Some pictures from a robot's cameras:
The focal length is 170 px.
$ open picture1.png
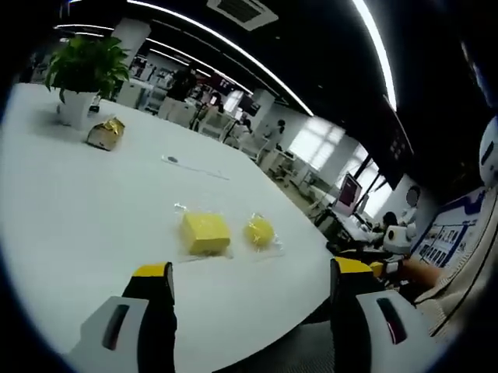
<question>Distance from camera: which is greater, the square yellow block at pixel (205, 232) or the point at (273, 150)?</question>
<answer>the point at (273, 150)</answer>
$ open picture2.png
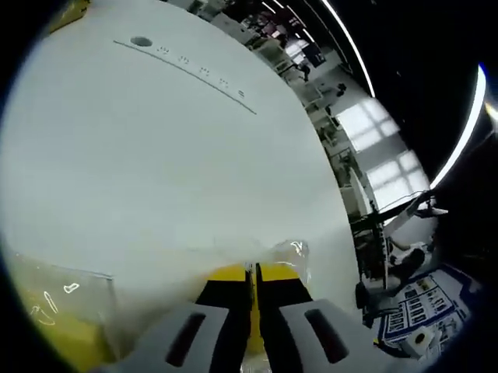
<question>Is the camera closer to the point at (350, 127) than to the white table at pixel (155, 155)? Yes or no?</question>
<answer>no</answer>
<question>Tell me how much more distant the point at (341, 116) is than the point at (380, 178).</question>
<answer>My estimate is 1.00 metres.</answer>
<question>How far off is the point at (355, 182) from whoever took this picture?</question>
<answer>1.67 metres from the camera.</answer>
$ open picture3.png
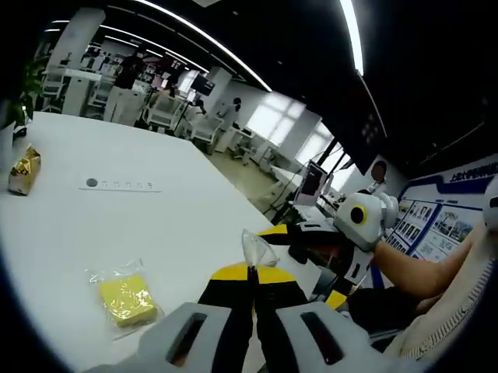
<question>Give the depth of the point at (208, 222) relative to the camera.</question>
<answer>0.52 metres from the camera.</answer>
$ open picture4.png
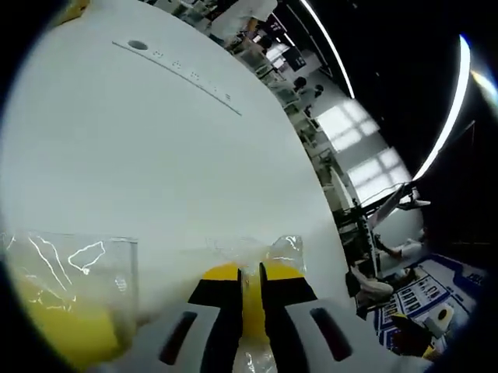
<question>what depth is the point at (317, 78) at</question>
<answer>Its depth is about 5.20 metres.</answer>
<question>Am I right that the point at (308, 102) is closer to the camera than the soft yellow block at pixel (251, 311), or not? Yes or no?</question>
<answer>no</answer>
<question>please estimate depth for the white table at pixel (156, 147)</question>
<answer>It's about 0.13 metres away.</answer>
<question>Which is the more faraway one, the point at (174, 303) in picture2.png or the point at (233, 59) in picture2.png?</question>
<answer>I think the point at (233, 59) in picture2.png.</answer>
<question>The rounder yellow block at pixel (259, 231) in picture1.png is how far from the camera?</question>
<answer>About 0.42 metres.</answer>
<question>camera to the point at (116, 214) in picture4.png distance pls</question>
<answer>Maybe 0.08 metres.</answer>
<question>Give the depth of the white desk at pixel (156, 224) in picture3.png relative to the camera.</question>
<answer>I'd say 0.37 metres.</answer>
